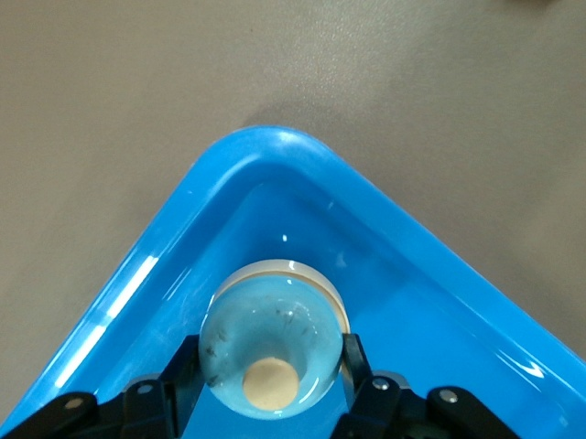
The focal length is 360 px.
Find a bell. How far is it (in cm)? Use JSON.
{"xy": [276, 343], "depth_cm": 12.1}
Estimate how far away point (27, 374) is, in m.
0.19
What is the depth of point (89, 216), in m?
0.17
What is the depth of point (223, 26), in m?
0.16
